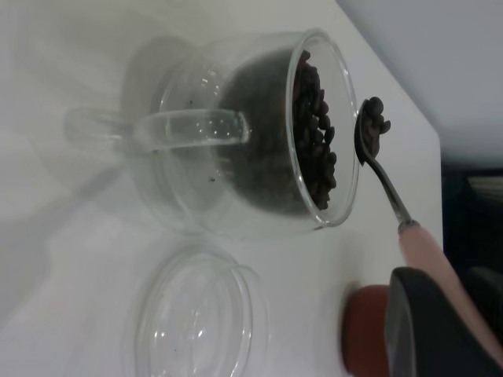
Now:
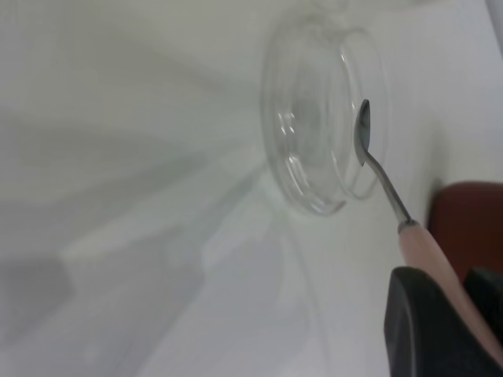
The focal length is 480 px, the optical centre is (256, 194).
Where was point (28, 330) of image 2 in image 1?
out of view
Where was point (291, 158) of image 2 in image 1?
out of view
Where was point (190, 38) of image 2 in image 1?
[54, 357]
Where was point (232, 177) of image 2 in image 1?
out of view
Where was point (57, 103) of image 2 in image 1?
out of view
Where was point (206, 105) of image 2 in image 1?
out of view
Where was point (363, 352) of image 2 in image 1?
out of view
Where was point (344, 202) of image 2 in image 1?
out of view
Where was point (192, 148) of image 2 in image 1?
out of view
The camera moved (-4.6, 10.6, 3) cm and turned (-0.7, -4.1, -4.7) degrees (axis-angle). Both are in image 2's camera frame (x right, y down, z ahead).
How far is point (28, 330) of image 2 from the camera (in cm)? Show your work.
In image 1: out of view, so can't triangulate
Estimated depth ~ 11.8 cm
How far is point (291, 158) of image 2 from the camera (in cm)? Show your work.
In image 1: out of view, so can't triangulate
Estimated depth ~ 21.7 cm
